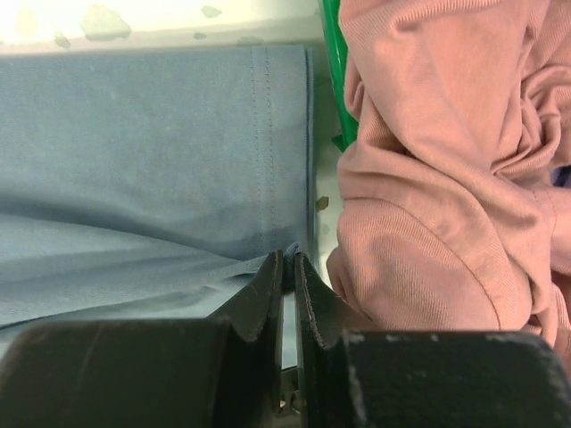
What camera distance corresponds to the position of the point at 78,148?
16.0cm

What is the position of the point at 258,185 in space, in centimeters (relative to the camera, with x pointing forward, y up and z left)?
(18.7, 1.8, 1.8)

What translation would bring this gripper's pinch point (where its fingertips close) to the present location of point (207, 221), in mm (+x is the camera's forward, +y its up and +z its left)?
(37, 17, 44)

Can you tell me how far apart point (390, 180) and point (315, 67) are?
0.09m

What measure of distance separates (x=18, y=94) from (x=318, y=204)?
0.522 ft

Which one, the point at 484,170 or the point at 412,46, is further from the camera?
the point at 484,170

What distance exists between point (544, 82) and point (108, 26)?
7.88 inches

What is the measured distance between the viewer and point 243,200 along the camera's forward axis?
0.19m

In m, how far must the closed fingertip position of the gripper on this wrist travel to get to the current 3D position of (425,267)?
0.06

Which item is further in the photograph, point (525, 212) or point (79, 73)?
point (79, 73)

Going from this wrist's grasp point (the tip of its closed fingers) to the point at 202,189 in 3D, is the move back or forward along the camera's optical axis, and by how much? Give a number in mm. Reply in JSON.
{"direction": "forward", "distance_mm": 32}

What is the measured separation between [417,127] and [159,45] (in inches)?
4.91

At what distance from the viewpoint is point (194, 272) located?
19.1 centimetres

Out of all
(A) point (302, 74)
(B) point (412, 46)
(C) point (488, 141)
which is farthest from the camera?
(A) point (302, 74)

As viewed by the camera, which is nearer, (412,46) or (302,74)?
(412,46)

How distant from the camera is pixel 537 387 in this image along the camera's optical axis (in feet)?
0.10

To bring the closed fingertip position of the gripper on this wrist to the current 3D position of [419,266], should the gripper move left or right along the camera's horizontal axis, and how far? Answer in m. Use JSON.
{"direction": "right", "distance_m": 0.043}

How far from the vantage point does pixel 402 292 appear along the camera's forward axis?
0.11 m

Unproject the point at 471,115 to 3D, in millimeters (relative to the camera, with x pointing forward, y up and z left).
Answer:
(132, 40, -68)

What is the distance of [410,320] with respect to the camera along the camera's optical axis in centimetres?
11.3

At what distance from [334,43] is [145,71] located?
0.278 ft

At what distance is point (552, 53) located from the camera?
0.16 m

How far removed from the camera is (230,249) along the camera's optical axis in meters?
0.19

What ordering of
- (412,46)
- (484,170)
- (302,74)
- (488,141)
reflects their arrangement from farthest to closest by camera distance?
(302,74), (488,141), (484,170), (412,46)

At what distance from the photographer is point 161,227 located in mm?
181

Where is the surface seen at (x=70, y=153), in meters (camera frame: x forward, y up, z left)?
(0.160, 0.030, 0.102)

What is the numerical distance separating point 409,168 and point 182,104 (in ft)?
0.37
